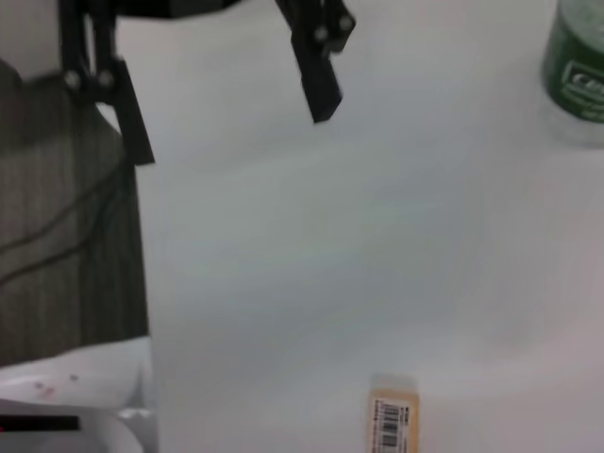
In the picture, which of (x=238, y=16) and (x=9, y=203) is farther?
(x=9, y=203)

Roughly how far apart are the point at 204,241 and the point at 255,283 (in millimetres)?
40

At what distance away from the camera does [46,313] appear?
1.208m

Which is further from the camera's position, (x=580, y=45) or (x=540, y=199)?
(x=540, y=199)

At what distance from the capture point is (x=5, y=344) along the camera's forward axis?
1205 mm

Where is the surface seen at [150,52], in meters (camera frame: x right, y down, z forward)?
(-0.101, -0.113, 0.370)

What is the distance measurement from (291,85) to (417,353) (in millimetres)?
170

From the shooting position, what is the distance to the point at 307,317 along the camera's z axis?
0.964 ft

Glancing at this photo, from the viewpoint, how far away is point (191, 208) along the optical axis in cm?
32.8

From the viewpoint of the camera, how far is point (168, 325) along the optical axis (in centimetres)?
30.8

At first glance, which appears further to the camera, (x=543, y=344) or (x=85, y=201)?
(x=85, y=201)

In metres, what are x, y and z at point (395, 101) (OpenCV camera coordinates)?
(0.049, -0.071, 0.322)

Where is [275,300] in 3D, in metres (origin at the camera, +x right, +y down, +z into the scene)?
(-0.018, 0.038, 0.300)

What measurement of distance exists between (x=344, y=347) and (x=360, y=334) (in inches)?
0.41

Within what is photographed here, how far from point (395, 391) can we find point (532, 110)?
0.163m

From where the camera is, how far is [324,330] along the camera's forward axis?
290mm

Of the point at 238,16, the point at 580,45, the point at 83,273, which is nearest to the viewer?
the point at 580,45

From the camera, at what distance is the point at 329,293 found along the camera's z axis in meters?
0.295

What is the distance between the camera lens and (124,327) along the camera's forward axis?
3.805 ft

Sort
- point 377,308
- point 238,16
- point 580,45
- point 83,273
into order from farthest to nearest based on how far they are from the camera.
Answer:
point 83,273 → point 238,16 → point 377,308 → point 580,45

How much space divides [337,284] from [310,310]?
1.9 centimetres

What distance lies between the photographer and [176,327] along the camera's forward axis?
0.307 meters

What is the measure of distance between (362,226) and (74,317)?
104.4cm
